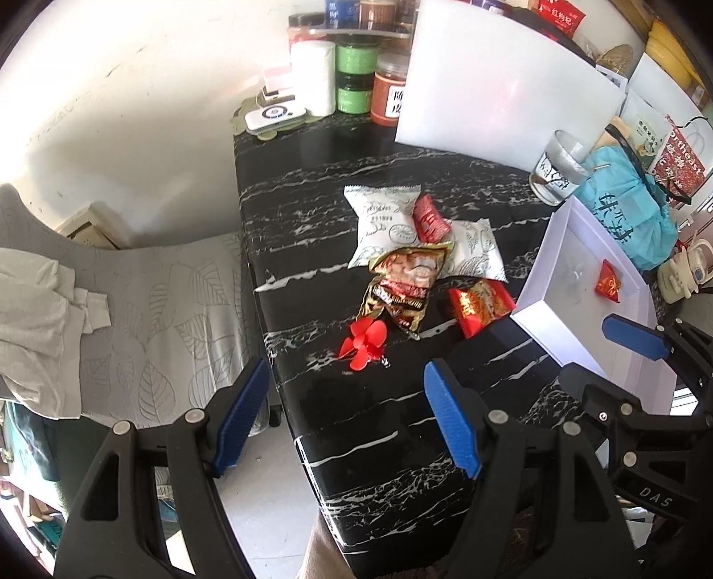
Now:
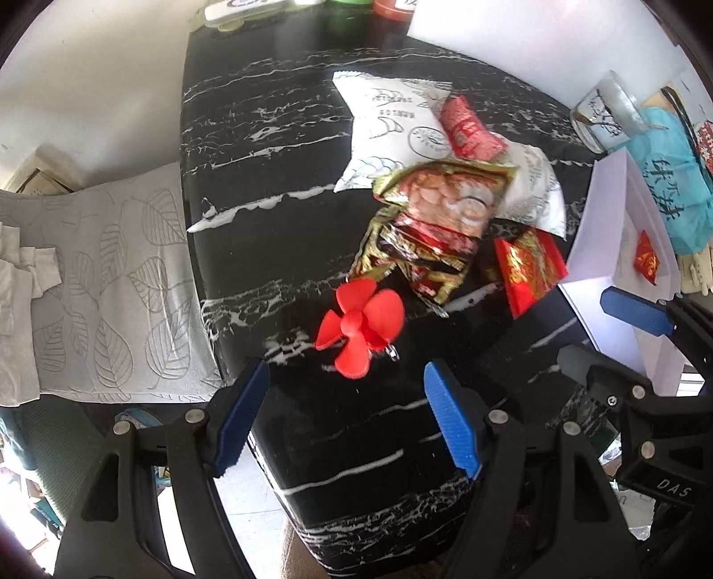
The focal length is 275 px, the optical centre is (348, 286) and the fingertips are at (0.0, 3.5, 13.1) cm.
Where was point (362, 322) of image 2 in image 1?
[365, 339]
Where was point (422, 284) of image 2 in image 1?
[400, 319]
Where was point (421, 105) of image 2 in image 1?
[396, 211]
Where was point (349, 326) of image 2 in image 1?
[357, 342]
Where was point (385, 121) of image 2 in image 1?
[375, 224]
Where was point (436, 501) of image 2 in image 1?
[427, 478]
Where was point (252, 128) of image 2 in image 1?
[294, 225]
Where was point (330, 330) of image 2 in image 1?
[347, 347]
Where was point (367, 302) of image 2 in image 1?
[367, 328]
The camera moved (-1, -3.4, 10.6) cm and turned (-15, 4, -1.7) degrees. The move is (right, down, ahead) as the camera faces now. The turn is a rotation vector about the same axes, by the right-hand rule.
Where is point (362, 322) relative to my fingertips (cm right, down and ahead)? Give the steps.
Same point in image 1: (365, 339)
Lens distortion: small
With the camera's turn undone = (365, 339) rotated by (15, -4, 1.7) degrees = (345, 266)
Parallax in y = 266 − 322 = -56 px
Pixels from centre = 266 − 286 = -20 px
Depth = (focal length × move down − pixels from centre × move ahead) / parallax = (275 × (-3.4) − (-20) × 10.6) / (-56) = (-935 − (-212)) / (-56) = -723 / (-56) = 12.9 cm
Right of the camera = (x − centre x) × depth / focal length = (362 − 348) × 12.9 / 275 = 0.7 cm
Down from the camera = (y − centre y) × depth / focal length = (322 − 286) × 12.9 / 275 = 1.7 cm
Offset = (right, down, depth) − fingertips = (0.7, 1.7, 12.9) − (0.0, 3.5, 13.1) = (0.7, -1.8, -0.2) cm
Would closing now pinch that exact spot? maybe
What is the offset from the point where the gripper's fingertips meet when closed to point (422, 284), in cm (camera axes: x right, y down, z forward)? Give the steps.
Same point in image 1: (400, 319)
Lens distortion: small
With the camera's turn undone = (400, 319) rotated by (15, -4, 1.7) degrees = (380, 248)
Parallax in x = 380 − 422 = -42 px
Pixels from centre = 380 − 348 = 32 px
Depth = (focal length × move right − pixels from centre × move ahead) / parallax = (275 × (-1) − 32 × 10.6) / (-42) = (-275 − 339.2) / (-42) = -614.2 / (-42) = 14.6 cm
Right of the camera = (x − centre x) × depth / focal length = (422 − 348) × 14.6 / 275 = 3.9 cm
Down from the camera = (y − centre y) × depth / focal length = (284 − 286) × 14.6 / 275 = -0.1 cm
Offset = (right, down, depth) − fingertips = (3.9, -0.1, 14.6) − (0.0, 3.5, 13.1) = (3.9, -3.6, 1.5) cm
Would closing now pinch that exact spot? no
